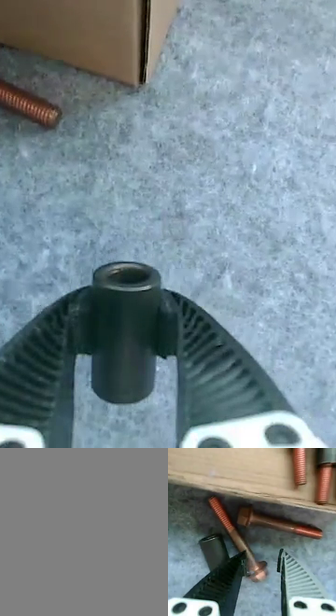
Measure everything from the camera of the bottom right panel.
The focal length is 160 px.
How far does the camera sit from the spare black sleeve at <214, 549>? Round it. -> approx. 11 cm
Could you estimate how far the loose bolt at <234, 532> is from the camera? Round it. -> approx. 12 cm
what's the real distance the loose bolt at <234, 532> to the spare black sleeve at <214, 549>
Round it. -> approx. 2 cm
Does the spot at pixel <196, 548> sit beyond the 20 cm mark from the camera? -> no
